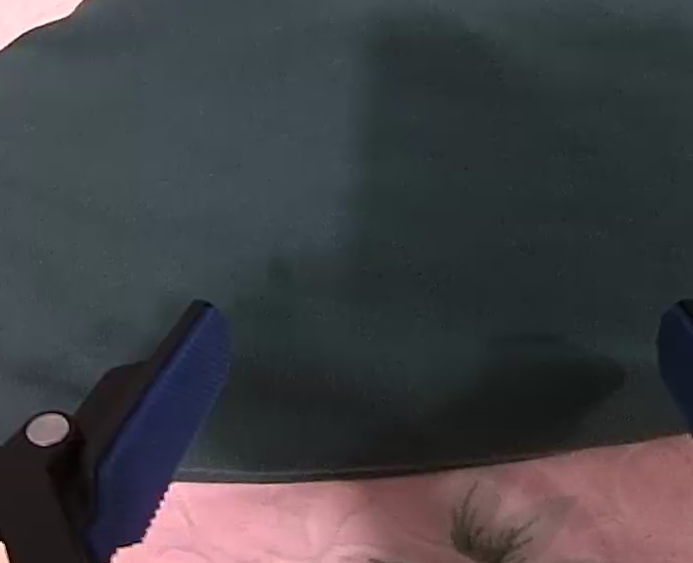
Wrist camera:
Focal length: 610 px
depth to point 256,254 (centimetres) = 16.1
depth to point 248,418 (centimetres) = 15.5
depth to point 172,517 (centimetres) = 15.9
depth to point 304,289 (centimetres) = 15.6
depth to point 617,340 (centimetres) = 13.3
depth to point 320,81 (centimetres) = 16.4
